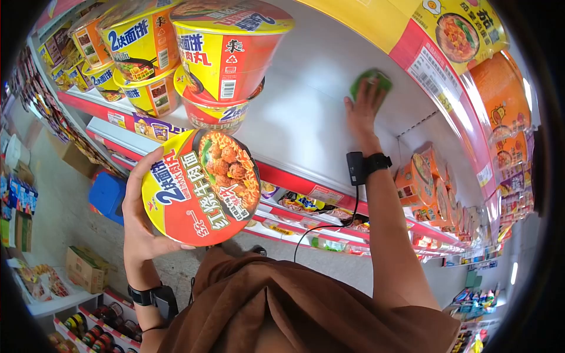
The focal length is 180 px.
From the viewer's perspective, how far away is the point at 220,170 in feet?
0.663

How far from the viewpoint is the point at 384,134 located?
439mm

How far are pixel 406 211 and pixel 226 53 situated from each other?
57.3 centimetres

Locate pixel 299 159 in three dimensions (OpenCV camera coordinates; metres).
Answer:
(0.061, -0.024, 0.361)

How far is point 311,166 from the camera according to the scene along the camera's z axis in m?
0.361

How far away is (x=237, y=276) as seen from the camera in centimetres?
17.5

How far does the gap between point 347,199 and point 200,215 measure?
0.346m

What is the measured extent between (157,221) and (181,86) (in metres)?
0.180

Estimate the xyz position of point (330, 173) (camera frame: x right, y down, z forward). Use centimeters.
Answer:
(12.8, 0.4, 36.3)

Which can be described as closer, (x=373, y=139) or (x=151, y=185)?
(x=151, y=185)

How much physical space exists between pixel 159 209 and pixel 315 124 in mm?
365

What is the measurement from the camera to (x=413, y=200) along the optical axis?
1.051ft

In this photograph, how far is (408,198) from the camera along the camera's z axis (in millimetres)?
333

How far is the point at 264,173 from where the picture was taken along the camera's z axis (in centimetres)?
35.0

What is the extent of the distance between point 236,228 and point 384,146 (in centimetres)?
47.0

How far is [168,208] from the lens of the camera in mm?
170

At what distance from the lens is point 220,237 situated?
173mm

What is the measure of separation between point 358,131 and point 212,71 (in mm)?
341

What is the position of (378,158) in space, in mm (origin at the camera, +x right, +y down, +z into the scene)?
(234, -28, 338)
